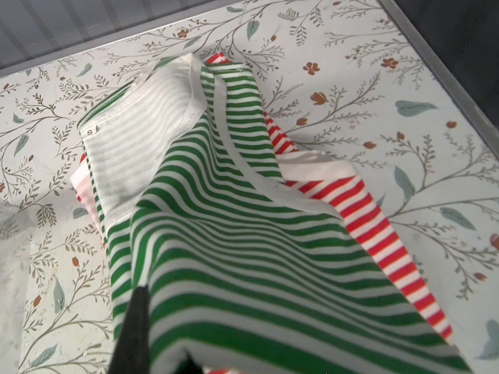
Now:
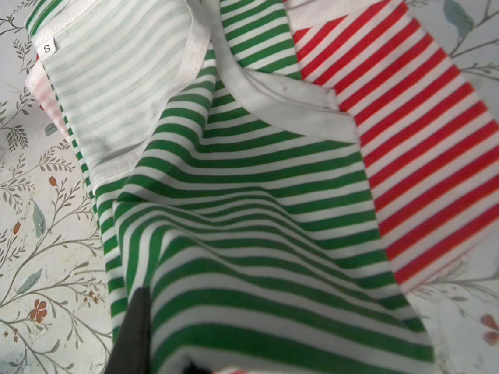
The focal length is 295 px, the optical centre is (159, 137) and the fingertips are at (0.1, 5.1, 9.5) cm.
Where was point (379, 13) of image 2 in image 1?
[346, 185]
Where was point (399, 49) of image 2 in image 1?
[358, 214]
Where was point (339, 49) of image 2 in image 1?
[319, 199]
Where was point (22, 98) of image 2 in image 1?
[55, 179]
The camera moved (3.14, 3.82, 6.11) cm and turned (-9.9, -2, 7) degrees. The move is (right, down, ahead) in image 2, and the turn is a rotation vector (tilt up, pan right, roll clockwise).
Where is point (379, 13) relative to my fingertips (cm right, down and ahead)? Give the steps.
Match in image 1: (346, 185)
Lens distortion: small, but non-square pixels can throw off triangulation
Depth by eye: about 15.1 cm
Right of the camera: about 11.3 cm
Down from the camera: about -5.9 cm
Offset = (right, down, depth) - fingertips = (11.3, -5.9, 15.1) - (0.1, 5.1, 9.5) = (11.2, -11.0, 5.6) cm
Would the fingertips close on that exact spot? no
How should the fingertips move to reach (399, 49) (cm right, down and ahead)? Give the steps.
Match in image 1: (358, 214)
Lens distortion: small, but non-square pixels can throw off triangulation
Depth by eye: about 14.6 cm
Right of the camera: about 11.9 cm
Down from the camera: about -4.1 cm
Offset = (right, down, depth) - fingertips = (11.9, -4.1, 14.6) - (0.1, 5.1, 9.5) = (11.8, -9.2, 5.1) cm
Would the fingertips close on that exact spot? no
